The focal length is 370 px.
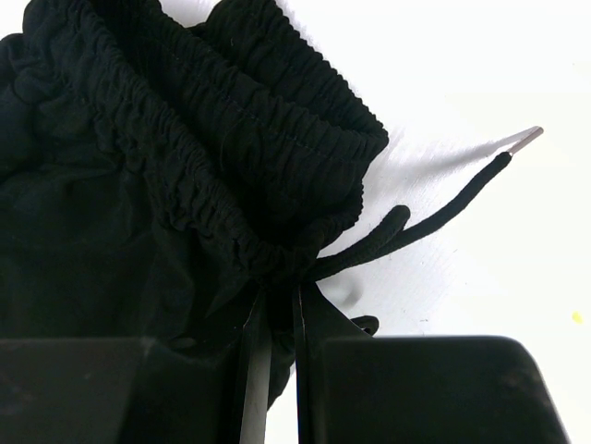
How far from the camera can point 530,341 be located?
0.173 m

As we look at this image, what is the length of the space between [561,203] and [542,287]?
4.0cm

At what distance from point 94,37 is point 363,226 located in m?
0.146

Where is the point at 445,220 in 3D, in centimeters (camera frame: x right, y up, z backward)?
(6.6, 0.2, -16.0)

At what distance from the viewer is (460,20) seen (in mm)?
140

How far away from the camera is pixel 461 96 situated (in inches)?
5.83

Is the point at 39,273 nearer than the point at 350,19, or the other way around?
the point at 350,19

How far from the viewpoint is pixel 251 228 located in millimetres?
154

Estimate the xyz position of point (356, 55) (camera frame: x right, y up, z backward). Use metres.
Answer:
(0.025, 0.072, -0.153)

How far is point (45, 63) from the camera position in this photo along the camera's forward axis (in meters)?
0.164

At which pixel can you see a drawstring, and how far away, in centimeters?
(446, 213), 16.0 centimeters

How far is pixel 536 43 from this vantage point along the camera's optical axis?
0.137 meters

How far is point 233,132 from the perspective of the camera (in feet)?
0.499

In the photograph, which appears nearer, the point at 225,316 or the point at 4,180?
the point at 225,316

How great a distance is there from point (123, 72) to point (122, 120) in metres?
0.020

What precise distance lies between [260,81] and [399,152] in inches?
2.67

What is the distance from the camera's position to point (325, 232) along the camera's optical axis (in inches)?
5.80

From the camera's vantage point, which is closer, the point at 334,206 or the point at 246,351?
the point at 246,351
